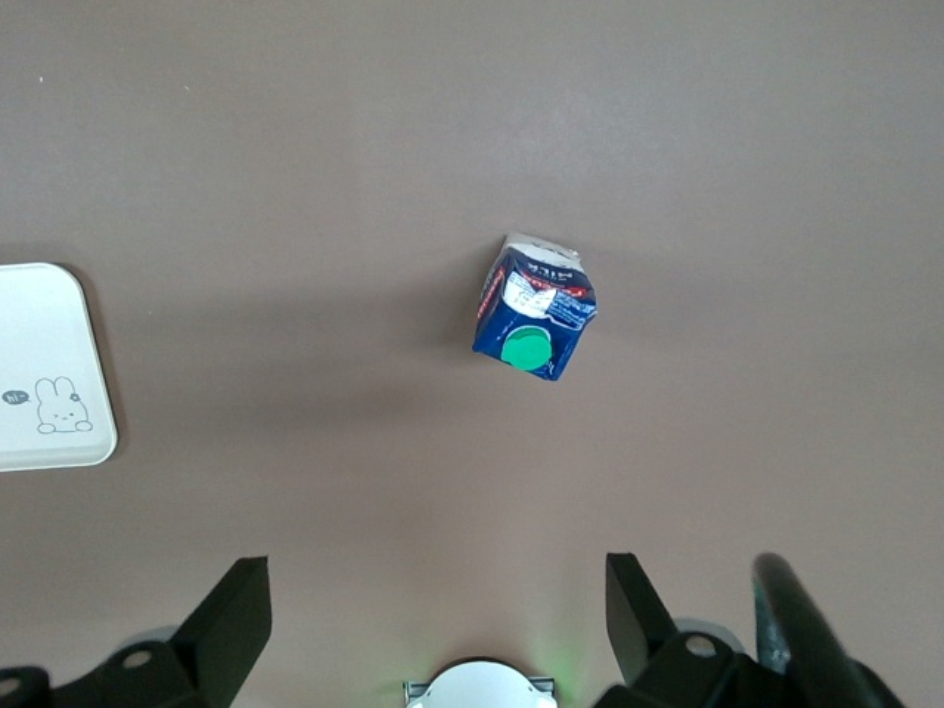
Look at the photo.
Tell me the sideways offset of the milk seen at x=534, y=309 relative to the end effector.
Answer: right: 5 centimetres
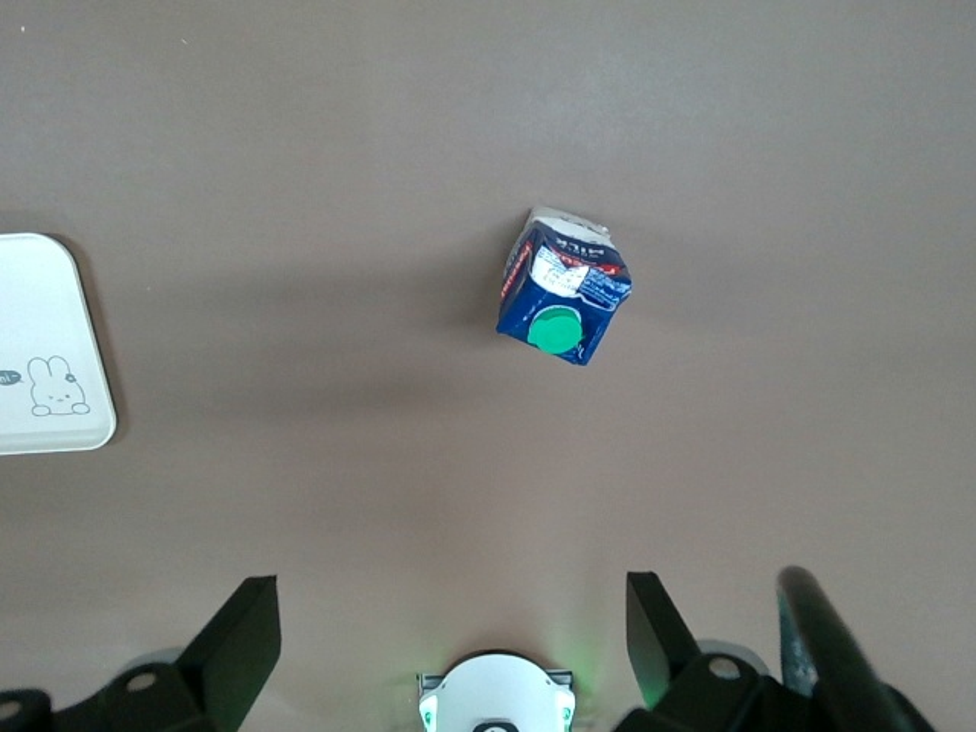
Tell me the sideways offset of the milk seen at x=561, y=290 relative to the end effector.
Answer: right: 6 centimetres
